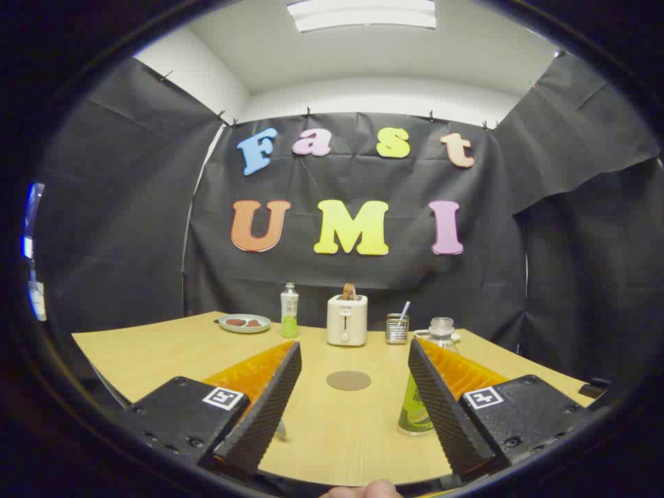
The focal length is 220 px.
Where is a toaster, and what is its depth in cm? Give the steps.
Location: (347, 319)
Edge pixels: (327, 319), (367, 320)
Size in pixels = sqrt((367 - 327)^2 + (320 - 319)^2) = 40 px
Real size ≈ 12.1 cm
Depth = focal length * real size / size in pixels = 220 * 12.1 / 40 = 66.5 cm
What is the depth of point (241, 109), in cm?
130.0
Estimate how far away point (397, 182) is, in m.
1.063
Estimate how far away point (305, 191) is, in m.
1.069
